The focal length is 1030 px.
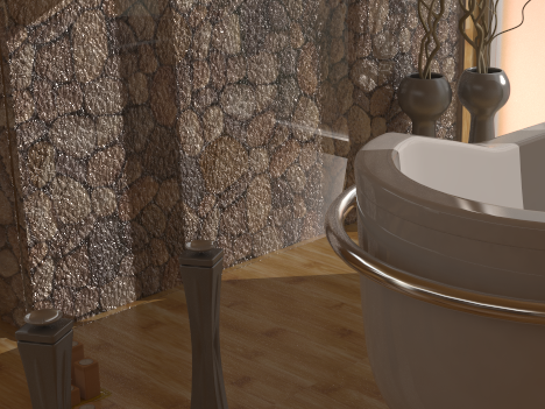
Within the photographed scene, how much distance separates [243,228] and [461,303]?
175 cm

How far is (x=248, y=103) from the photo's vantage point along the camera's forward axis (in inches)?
131

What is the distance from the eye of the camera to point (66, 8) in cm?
280

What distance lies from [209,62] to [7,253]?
2.68 feet

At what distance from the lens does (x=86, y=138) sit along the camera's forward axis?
9.61 feet

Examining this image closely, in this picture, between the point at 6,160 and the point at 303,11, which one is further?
the point at 303,11

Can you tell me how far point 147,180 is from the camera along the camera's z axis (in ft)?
10.2

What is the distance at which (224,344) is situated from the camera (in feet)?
9.52

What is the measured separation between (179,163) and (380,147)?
3.63 feet

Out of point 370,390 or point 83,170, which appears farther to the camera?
point 83,170

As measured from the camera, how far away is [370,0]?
143 inches

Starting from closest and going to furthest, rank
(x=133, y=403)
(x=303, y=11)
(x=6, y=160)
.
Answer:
1. (x=133, y=403)
2. (x=6, y=160)
3. (x=303, y=11)

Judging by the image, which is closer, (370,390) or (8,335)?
(370,390)

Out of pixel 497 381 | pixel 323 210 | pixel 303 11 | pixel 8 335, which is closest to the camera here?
pixel 497 381

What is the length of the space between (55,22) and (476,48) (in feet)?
5.44

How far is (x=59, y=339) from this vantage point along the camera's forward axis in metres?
1.93

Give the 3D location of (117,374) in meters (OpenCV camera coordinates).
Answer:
(-0.40, 0.44, 2.75)

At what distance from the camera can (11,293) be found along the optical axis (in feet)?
9.69

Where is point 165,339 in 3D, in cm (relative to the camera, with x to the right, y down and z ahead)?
(-30, 38, 294)

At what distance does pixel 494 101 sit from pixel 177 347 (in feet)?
5.21

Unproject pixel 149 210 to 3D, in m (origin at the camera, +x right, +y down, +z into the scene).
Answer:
(-0.36, 0.02, 3.13)

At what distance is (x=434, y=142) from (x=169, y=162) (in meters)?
1.06

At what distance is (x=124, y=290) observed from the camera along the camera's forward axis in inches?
123
